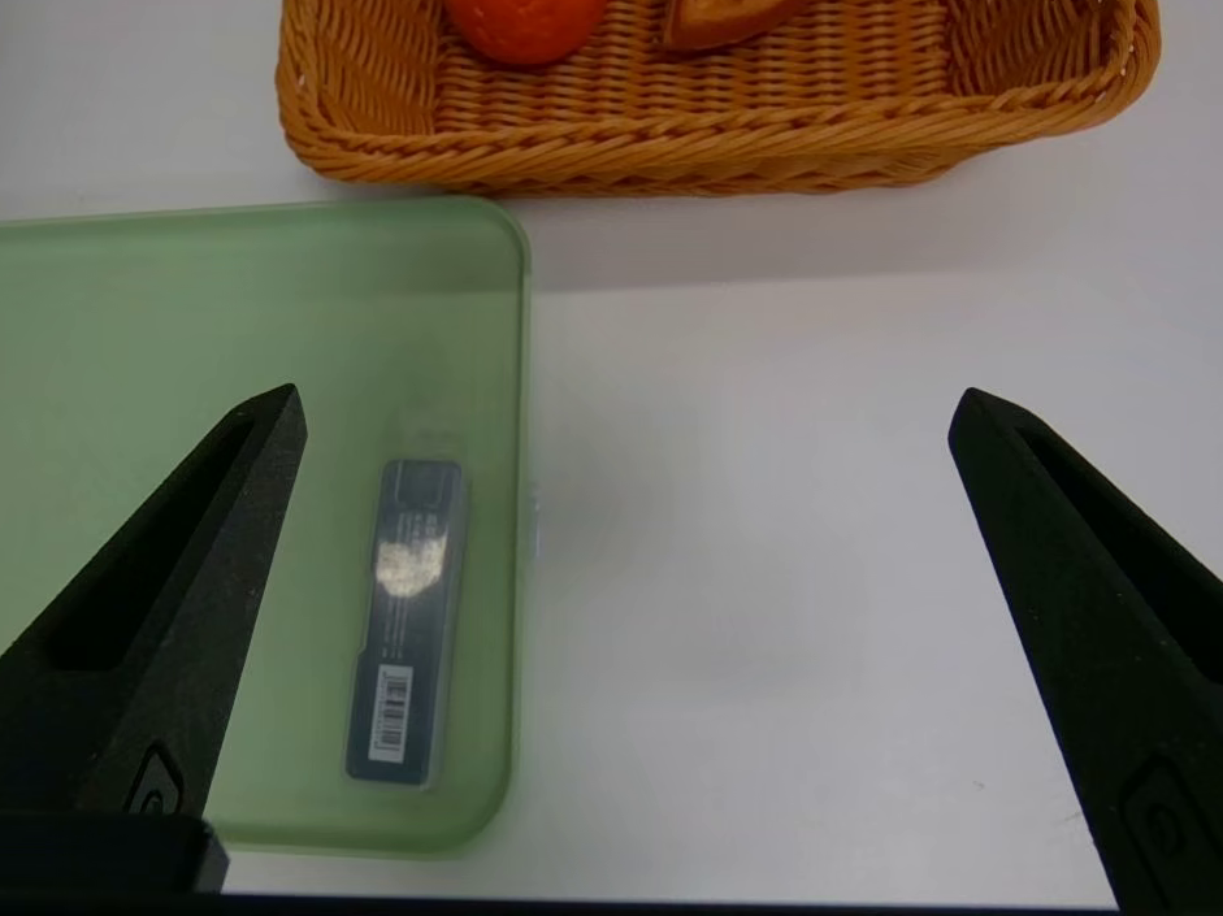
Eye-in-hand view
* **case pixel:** (410, 619)
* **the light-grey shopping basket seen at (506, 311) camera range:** can't see any light-grey shopping basket
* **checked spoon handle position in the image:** no checked spoon handle visible
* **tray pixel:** (38, 408)
